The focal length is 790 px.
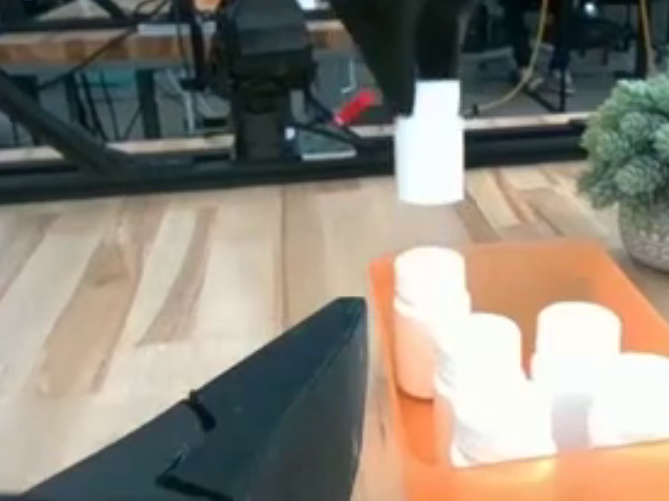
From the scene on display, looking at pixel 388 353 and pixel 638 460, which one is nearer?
pixel 638 460

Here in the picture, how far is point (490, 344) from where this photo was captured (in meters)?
0.332

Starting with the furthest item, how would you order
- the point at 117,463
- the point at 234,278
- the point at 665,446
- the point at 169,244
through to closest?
the point at 169,244 → the point at 234,278 → the point at 665,446 → the point at 117,463

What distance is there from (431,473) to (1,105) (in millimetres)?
595

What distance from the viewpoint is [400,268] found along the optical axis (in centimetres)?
40.9

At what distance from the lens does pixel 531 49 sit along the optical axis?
3.856m

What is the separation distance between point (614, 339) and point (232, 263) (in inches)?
13.30

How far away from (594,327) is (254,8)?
46.5cm

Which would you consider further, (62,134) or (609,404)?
(62,134)

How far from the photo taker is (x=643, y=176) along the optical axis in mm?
475

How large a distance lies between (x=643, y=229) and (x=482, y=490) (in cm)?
29.0

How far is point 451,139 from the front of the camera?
46.6 centimetres

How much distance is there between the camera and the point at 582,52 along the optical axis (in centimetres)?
390.9

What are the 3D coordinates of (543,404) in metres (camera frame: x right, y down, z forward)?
(0.083, 0.061, 0.306)

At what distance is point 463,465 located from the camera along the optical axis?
0.304 m

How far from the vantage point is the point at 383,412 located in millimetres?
424

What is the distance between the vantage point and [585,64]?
3.937 metres

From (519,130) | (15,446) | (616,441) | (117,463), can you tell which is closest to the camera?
(117,463)

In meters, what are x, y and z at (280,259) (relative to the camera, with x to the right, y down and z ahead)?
(-0.037, 0.006, 0.608)

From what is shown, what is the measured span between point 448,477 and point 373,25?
0.256 m

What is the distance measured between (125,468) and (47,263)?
1.957ft

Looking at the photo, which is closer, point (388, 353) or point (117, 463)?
point (117, 463)

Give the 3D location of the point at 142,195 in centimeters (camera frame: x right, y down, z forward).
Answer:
(-17.1, -5.1, 76.3)
